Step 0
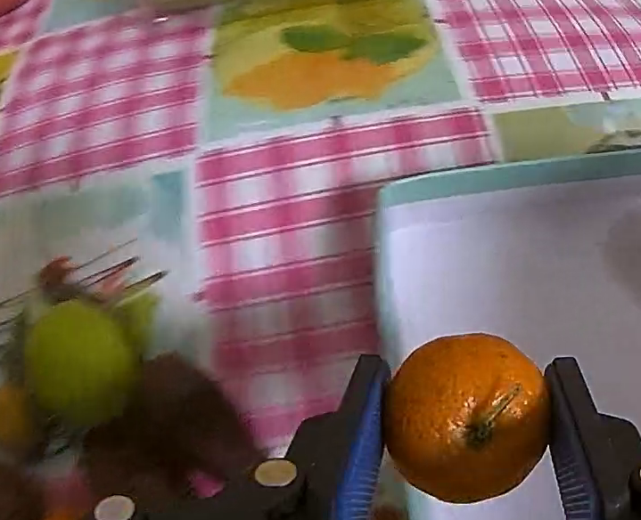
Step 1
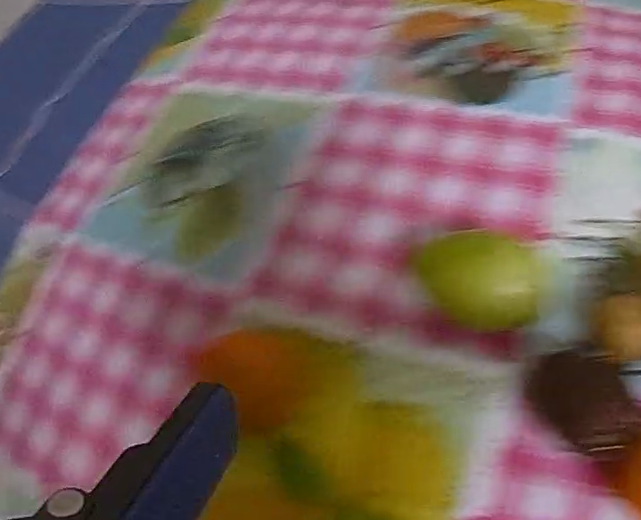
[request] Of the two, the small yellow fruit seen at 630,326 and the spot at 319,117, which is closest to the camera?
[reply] The small yellow fruit seen at 630,326
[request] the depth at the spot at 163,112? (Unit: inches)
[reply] 13.1 in
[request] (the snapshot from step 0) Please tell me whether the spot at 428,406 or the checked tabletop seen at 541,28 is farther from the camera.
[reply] The checked tabletop seen at 541,28
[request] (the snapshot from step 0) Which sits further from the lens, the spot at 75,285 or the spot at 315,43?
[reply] The spot at 315,43
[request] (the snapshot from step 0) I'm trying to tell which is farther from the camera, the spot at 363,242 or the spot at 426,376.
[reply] The spot at 363,242
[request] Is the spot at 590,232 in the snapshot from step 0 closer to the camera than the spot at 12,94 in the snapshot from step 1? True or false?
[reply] True
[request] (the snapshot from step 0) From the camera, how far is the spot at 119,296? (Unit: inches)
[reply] 8.4 in
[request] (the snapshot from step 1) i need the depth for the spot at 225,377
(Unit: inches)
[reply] 7.7 in
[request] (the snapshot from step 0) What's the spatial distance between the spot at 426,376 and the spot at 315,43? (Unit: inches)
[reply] 7.8 in
